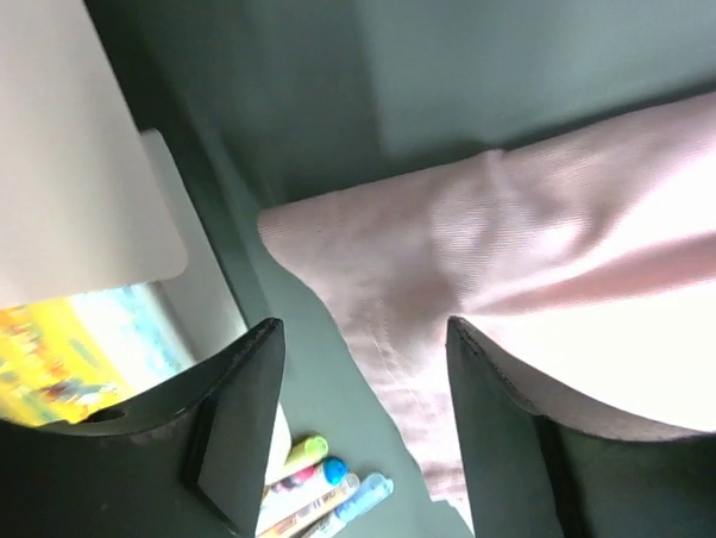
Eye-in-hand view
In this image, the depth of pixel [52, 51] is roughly 3.4 in.
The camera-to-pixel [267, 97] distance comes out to 5.4 in.
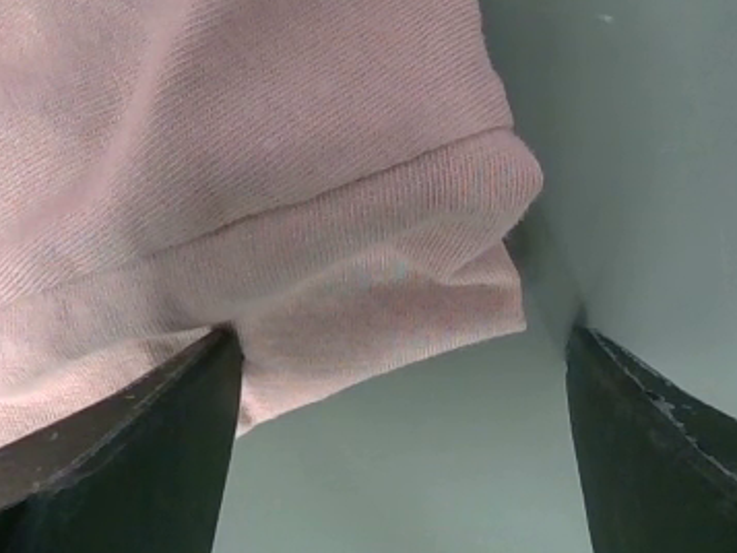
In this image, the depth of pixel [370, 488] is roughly 6.9 in.
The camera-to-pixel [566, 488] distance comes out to 6.7 in.
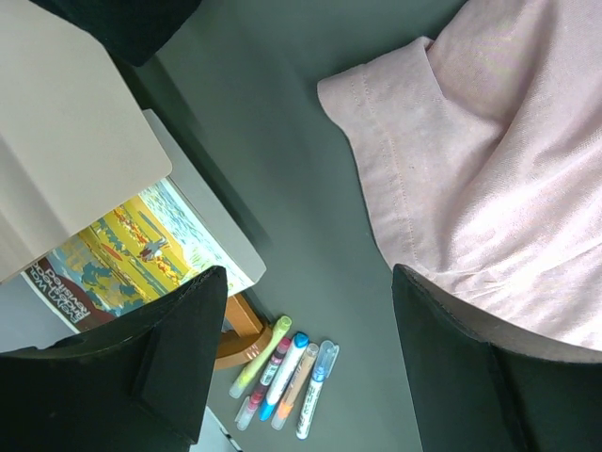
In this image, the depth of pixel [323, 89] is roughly 7.8 in.
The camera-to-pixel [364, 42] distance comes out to 8.1 in.
